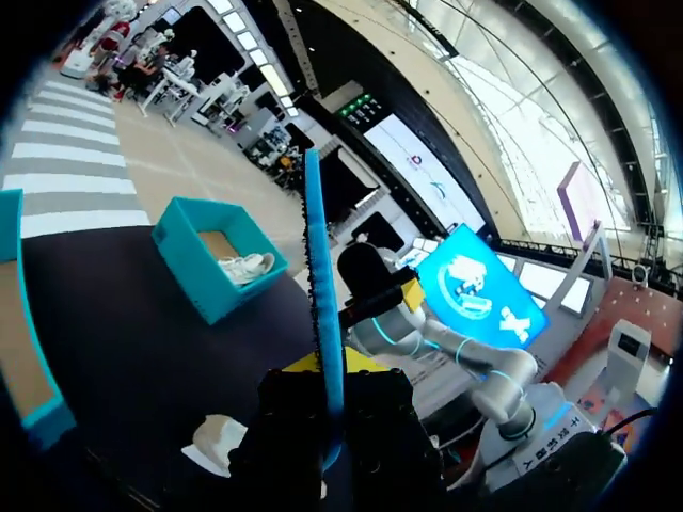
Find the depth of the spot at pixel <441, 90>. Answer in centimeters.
about 405 cm

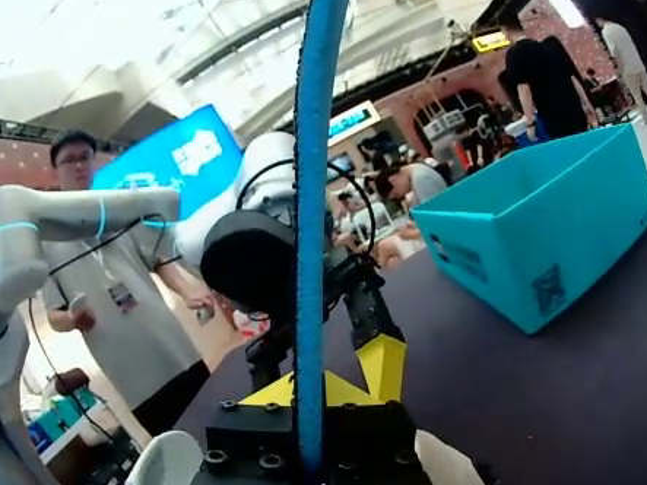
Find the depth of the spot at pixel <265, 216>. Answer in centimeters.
about 22 cm

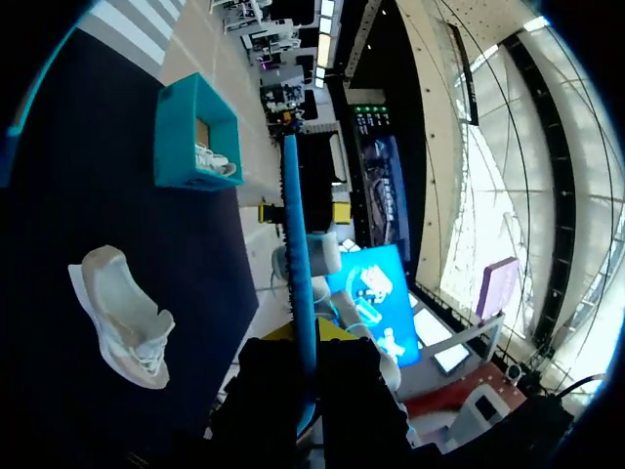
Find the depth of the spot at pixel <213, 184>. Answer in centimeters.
about 60 cm

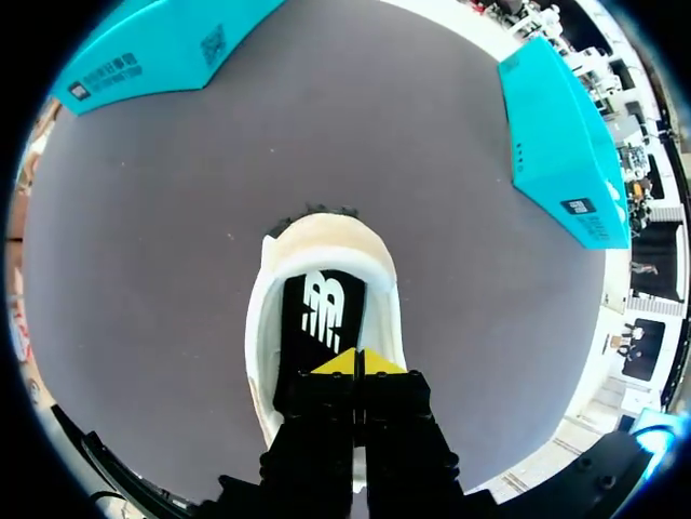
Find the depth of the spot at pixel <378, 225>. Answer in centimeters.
about 20 cm

